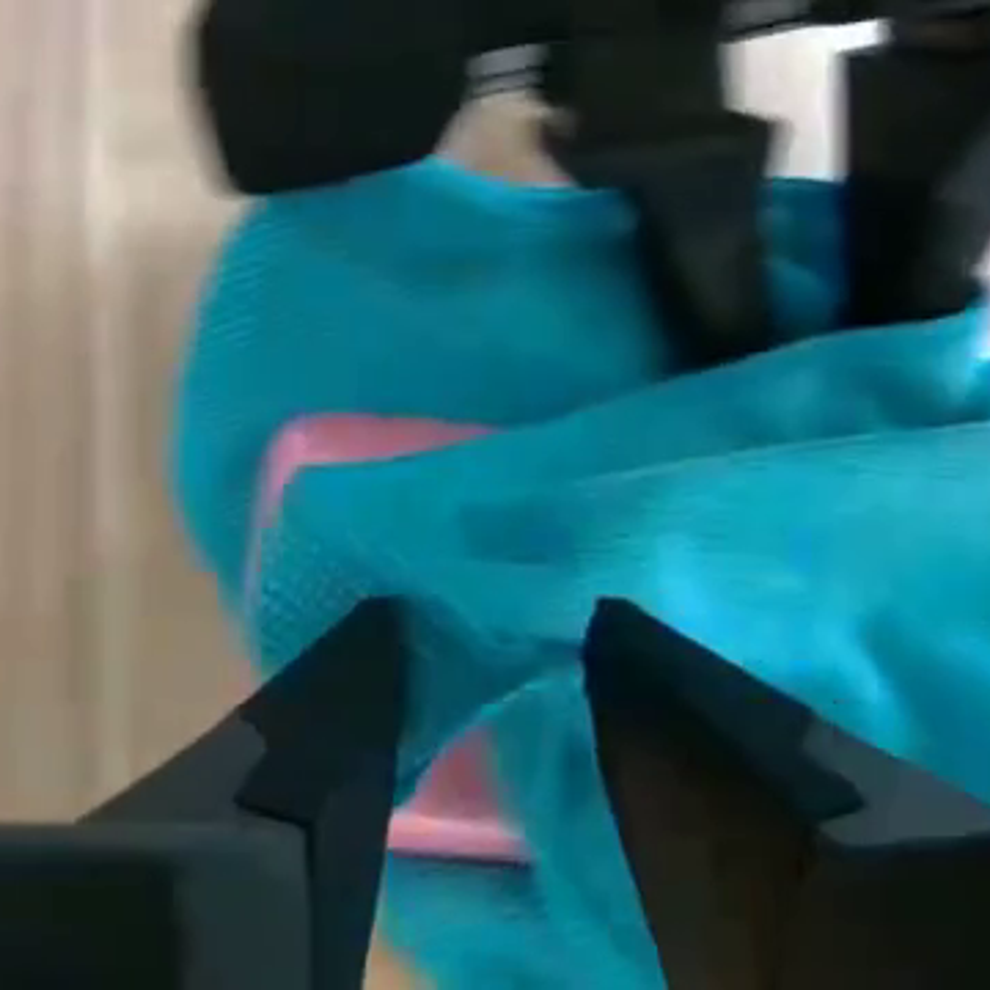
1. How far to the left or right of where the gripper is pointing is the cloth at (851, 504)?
Around 54 mm right.
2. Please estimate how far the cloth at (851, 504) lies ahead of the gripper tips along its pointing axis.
That'd be 34 mm.
